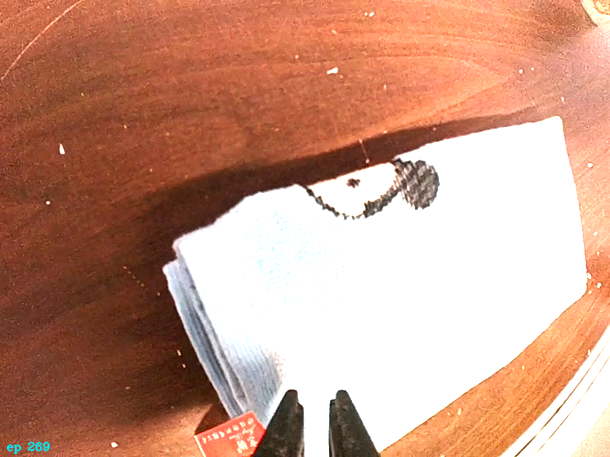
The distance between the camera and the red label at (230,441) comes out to 105 millimetres.
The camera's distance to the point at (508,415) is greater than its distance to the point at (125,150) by 75 millimetres.
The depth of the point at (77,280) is 100 millimetres.
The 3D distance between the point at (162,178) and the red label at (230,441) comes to 105 millimetres.
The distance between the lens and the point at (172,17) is 109 millimetres.
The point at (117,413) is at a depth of 104 millimetres.
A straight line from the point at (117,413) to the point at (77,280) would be 58 millimetres long.
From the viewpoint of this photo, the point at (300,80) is 129 millimetres away.
